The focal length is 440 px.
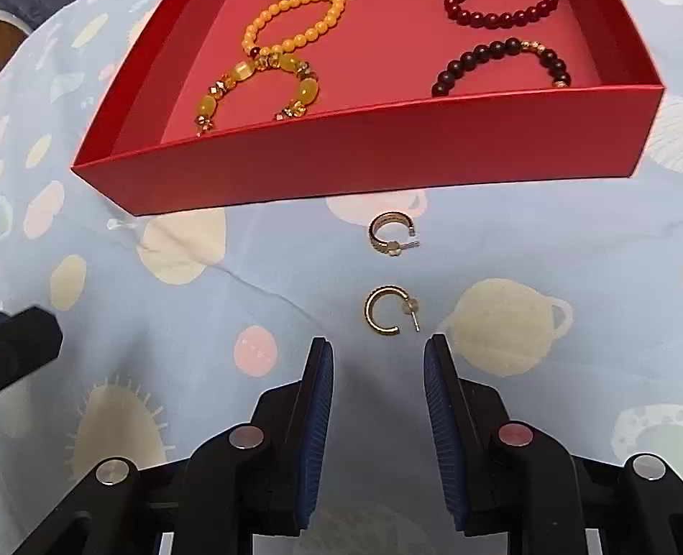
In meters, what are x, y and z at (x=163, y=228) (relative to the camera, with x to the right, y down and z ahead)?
(-0.089, -0.023, 0.209)

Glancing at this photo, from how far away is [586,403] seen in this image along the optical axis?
0.404 feet

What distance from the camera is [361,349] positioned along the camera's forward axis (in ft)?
0.51

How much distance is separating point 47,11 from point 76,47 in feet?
2.78

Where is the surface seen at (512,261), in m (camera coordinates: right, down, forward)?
(0.060, -0.005, 0.149)

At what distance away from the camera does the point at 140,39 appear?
0.21 metres

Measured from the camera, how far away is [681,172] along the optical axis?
0.444 ft

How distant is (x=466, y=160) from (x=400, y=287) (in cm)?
5.1

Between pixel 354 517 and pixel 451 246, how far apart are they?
0.334 feet

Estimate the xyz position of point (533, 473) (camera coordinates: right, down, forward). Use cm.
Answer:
(3.2, 3.4, 6.6)

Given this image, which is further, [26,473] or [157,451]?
[26,473]

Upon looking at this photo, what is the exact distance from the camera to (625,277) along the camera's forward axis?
132 millimetres

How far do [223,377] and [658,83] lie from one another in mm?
186

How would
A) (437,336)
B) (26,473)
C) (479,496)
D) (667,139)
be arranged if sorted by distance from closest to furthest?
1. (479,496)
2. (437,336)
3. (667,139)
4. (26,473)

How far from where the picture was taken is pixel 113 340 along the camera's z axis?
0.641ft

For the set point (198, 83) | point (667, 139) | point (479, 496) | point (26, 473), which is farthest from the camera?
point (198, 83)

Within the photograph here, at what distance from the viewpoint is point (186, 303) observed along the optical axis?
18.8 centimetres

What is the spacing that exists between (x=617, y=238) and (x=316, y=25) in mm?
196

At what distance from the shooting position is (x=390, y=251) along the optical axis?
16.5 centimetres

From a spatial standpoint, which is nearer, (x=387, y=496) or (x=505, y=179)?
(x=387, y=496)

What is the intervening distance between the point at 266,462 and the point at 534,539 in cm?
4.9

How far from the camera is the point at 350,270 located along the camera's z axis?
16.8 cm

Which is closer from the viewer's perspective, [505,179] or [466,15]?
[505,179]
